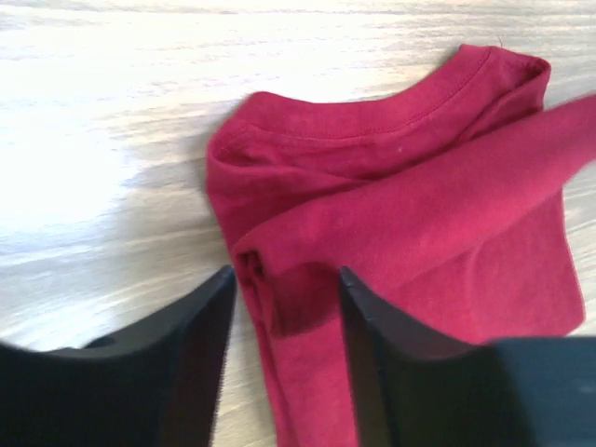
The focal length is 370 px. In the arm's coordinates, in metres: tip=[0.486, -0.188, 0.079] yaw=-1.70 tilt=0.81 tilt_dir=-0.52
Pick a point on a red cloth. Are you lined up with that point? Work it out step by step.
Red cloth: pixel (425, 188)
Where the gripper would land, going straight down: (271, 264)
Offset right in the picture ≈ 0.083 m
Offset up in the picture ≈ 0.034 m
Picture right, in the arm's axes = (cos(yaw), sin(yaw)) = (cos(-1.70), sin(-1.70)) = (-0.129, -0.992)
Picture up, in the arm's axes = (-sin(yaw), cos(yaw)) = (0.992, -0.129)
Move = offset right × picture right + offset up × picture up = 0.083 × (-0.129, -0.992) + 0.034 × (0.992, -0.129) = (0.023, -0.087) m
Target = tip + move = (0.486, -0.188) + (0.023, -0.087) = (0.509, -0.275) m
Length of the move = √(0.023² + (-0.087)²) = 0.090 m
Lined up (within 0.02 m)? 0.090 ≥ 0.02, so no
